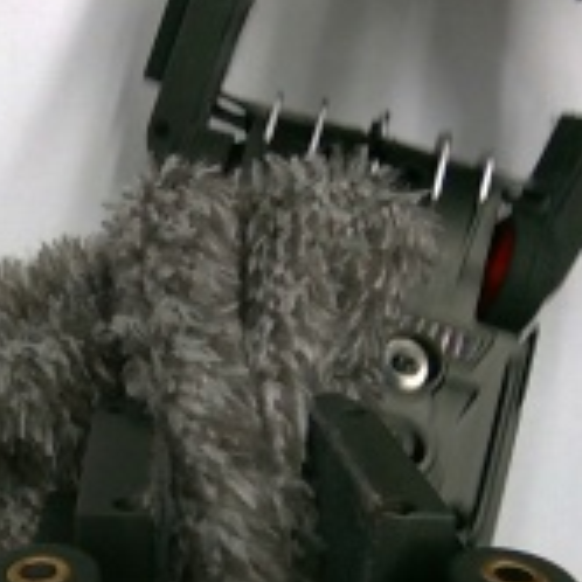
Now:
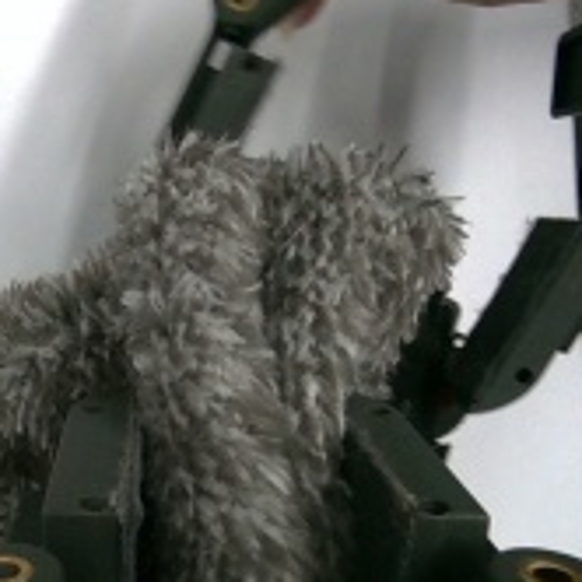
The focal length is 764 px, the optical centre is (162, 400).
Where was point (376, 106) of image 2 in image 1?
out of view
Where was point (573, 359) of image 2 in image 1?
out of view
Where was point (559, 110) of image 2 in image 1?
moved
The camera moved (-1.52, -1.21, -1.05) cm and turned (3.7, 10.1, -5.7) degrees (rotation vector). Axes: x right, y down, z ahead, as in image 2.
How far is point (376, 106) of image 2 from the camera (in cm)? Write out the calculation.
Same point in image 1: out of view, so can't triangulate
Estimated depth ≈ 23.6 cm
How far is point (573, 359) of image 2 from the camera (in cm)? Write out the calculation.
Same point in image 1: out of view, so can't triangulate
Estimated depth ≈ 21.8 cm
